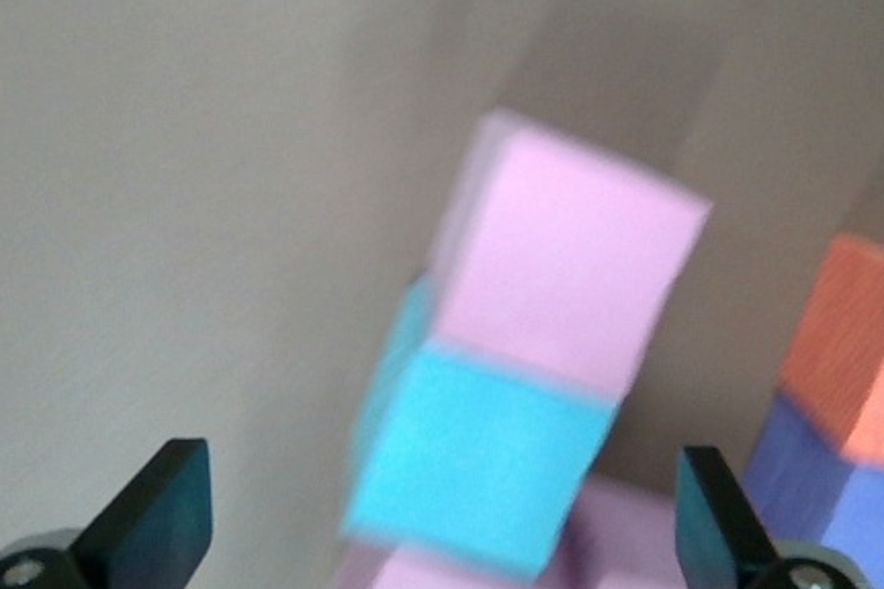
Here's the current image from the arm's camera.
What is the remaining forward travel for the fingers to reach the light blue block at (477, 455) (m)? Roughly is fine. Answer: The light blue block at (477, 455): 0.06 meters.
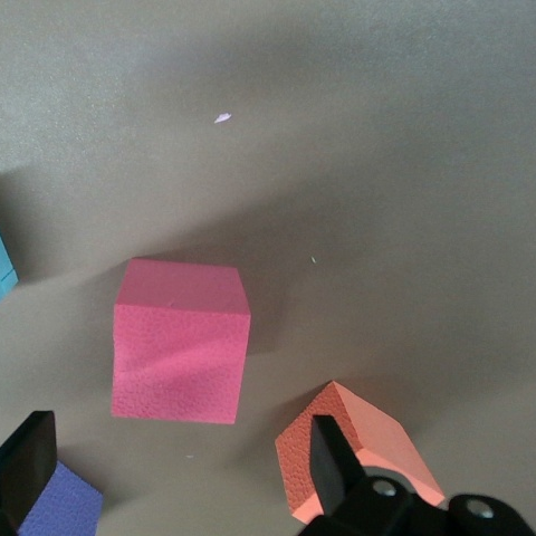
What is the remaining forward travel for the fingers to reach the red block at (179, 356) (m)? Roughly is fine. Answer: The red block at (179, 356): 0.03 meters.
